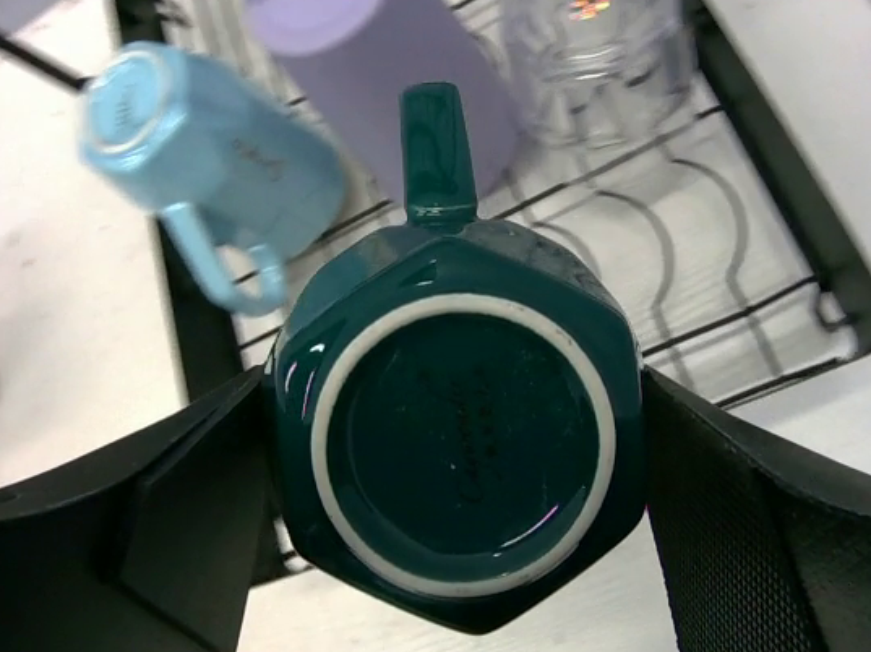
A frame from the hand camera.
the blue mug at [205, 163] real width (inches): 2.8
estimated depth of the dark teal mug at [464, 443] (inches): 4.3
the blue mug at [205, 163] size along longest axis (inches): 4.8
